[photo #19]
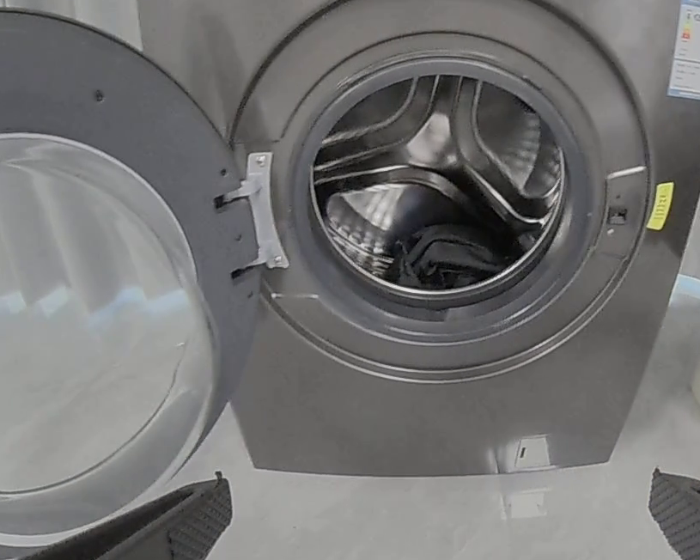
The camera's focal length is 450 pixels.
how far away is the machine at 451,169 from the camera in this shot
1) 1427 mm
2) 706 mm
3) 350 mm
2

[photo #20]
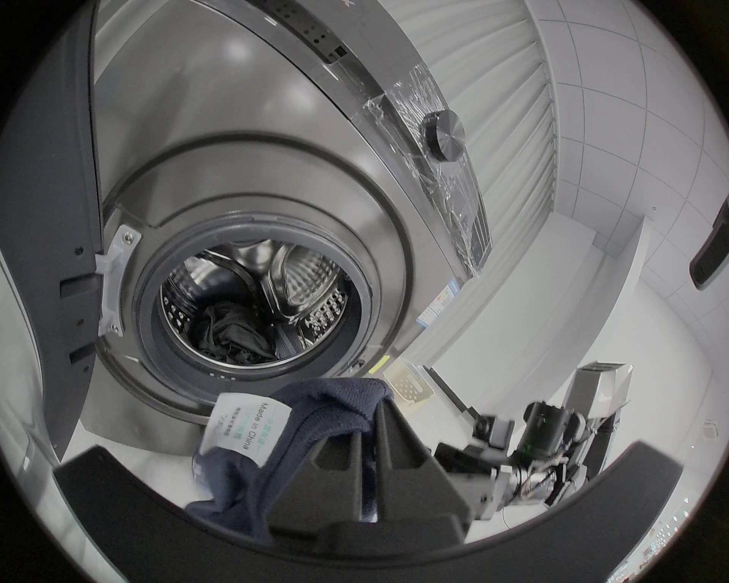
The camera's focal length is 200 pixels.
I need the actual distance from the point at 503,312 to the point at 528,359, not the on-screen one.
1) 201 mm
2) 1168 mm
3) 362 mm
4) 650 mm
4

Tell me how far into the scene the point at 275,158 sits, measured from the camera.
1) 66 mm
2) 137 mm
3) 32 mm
2

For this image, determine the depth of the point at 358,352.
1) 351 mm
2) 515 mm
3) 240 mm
1

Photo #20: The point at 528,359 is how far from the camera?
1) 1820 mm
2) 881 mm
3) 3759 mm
1

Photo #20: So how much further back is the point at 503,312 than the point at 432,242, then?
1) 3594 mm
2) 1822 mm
2

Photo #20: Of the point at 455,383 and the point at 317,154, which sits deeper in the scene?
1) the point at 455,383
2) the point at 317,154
1

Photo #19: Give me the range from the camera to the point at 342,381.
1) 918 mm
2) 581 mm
2

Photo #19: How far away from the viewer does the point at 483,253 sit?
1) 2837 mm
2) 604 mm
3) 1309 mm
2

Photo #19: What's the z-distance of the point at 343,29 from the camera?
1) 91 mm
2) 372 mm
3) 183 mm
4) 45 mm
2

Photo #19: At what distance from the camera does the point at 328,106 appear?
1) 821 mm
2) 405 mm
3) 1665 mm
2

